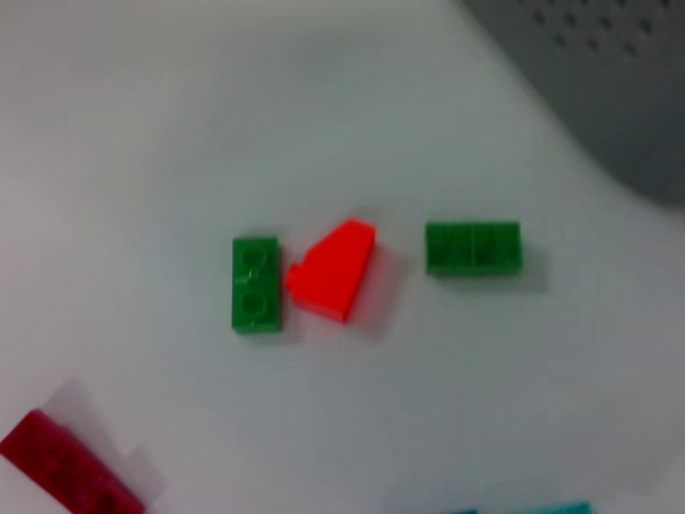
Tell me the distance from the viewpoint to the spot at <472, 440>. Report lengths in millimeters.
about 216 mm
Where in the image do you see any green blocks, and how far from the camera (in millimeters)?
<256, 283>, 223 mm
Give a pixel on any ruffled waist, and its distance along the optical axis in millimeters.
can't see any ruffled waist
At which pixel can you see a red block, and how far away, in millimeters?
<332, 269>, 217 mm
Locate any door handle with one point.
no door handle visible
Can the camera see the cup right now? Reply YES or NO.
NO
